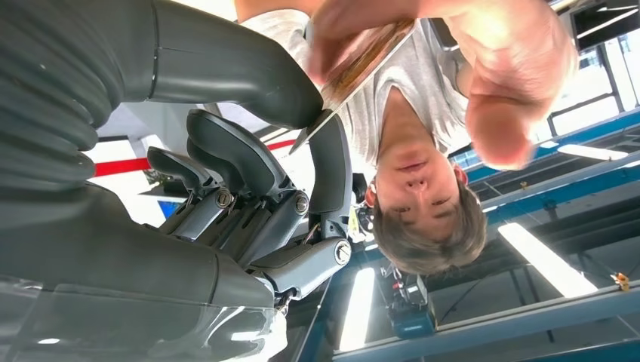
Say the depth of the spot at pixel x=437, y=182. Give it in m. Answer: The spot at pixel x=437, y=182 has a depth from the camera of 0.508 meters.
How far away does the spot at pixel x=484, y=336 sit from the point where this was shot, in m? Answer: In this image, the depth of the spot at pixel x=484, y=336 is roughly 2.211 meters.
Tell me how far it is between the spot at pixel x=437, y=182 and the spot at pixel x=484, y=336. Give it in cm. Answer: The spot at pixel x=437, y=182 and the spot at pixel x=484, y=336 sit about 221.1 centimeters from each other.
